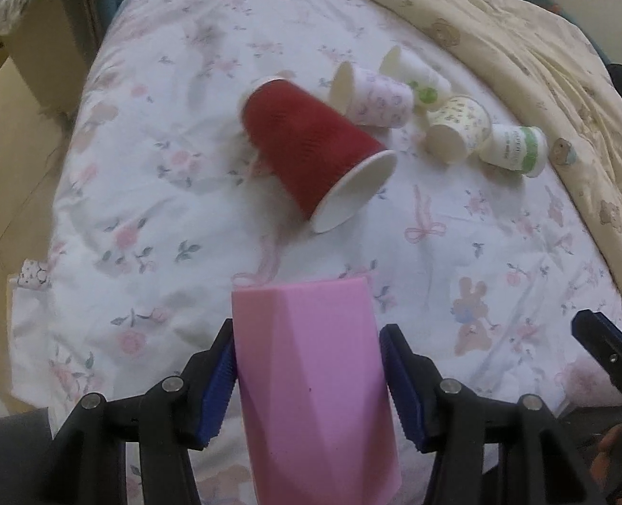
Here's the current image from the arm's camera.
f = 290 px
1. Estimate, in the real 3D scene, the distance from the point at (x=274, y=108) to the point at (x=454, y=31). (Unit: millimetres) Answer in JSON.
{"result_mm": 408}
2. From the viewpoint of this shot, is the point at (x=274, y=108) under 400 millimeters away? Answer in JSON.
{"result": true}
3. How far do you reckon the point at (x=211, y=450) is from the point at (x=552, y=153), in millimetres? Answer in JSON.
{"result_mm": 591}
